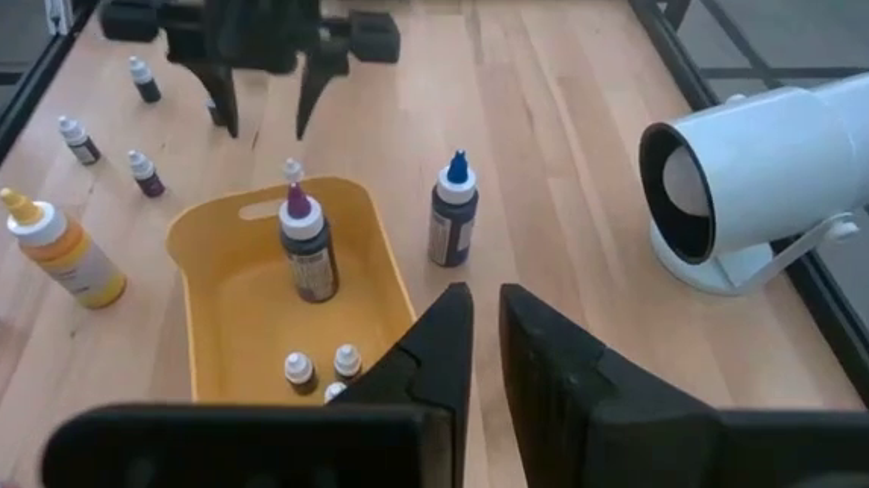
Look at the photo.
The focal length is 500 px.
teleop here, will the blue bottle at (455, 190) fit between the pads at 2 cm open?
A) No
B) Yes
A)
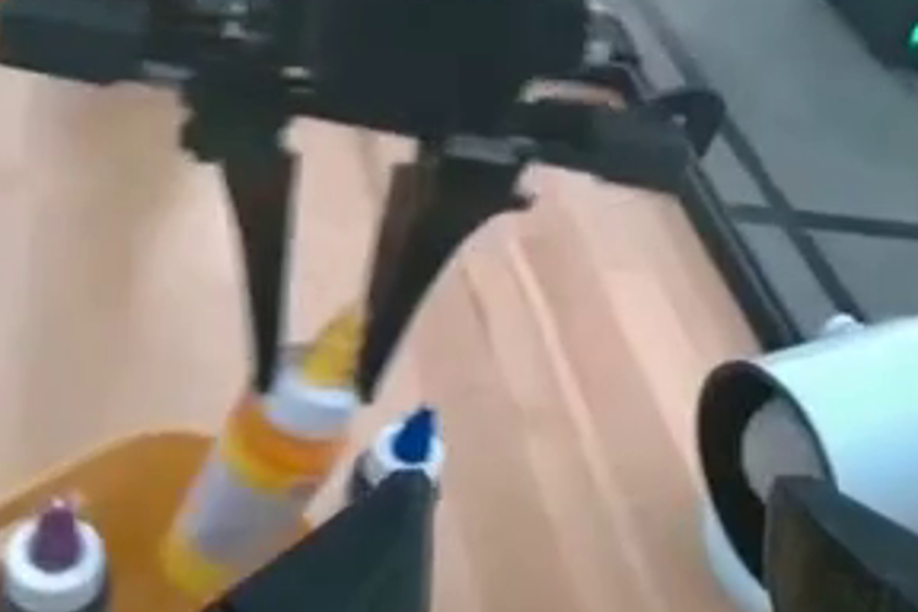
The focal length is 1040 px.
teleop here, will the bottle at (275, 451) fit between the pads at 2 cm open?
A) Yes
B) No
B)
